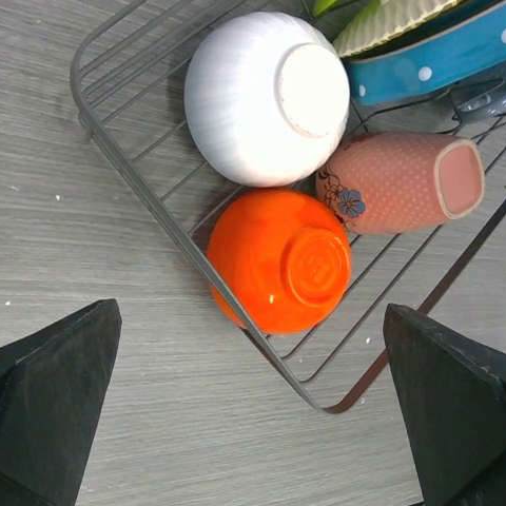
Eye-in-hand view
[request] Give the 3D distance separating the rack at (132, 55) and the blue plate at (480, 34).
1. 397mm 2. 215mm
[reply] 2
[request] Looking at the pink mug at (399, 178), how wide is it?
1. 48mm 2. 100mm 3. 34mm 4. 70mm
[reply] 4
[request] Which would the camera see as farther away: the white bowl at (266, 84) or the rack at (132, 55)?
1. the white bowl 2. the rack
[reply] 2
